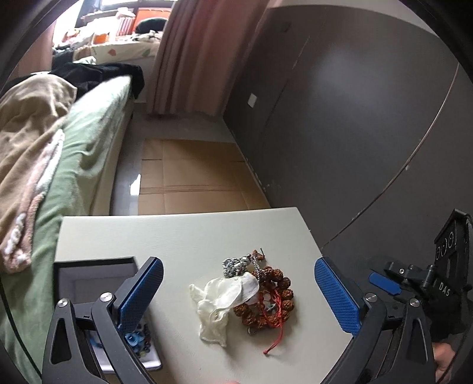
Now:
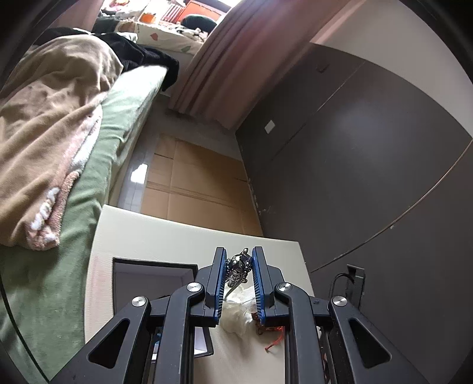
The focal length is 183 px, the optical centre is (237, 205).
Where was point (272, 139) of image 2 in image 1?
[257, 113]
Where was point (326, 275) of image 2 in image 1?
[348, 240]
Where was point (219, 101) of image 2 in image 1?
[196, 91]
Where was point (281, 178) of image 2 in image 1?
[276, 147]
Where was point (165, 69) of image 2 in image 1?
[128, 78]
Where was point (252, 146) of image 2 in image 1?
[241, 125]
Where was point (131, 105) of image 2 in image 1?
[92, 119]
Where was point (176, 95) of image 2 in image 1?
[150, 99]
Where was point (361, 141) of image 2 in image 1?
[347, 83]
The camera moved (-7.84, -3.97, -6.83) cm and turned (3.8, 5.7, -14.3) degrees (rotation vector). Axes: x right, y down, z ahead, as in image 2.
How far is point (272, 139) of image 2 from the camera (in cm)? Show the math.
Match in image 1: (257, 113)
Lens distortion: too large to triangulate
Depth ≈ 117.6 cm
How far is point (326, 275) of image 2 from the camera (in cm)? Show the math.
Match in image 1: (348, 240)
Lens distortion: too large to triangulate
Depth ≈ 67.2 cm
